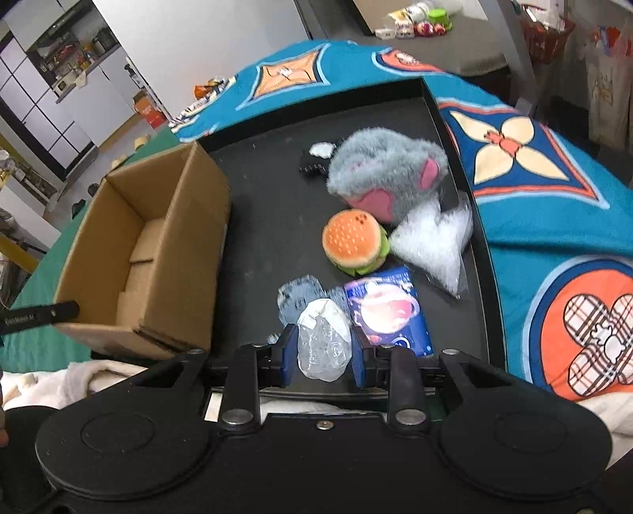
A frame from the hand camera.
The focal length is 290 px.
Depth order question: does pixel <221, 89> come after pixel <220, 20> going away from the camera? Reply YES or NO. NO.
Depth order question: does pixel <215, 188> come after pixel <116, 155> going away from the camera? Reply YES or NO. NO.
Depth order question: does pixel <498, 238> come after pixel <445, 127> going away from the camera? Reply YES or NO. NO.
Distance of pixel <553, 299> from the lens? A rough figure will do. Roughly 191 mm.
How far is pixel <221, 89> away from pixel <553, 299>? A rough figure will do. Roughly 722 mm.
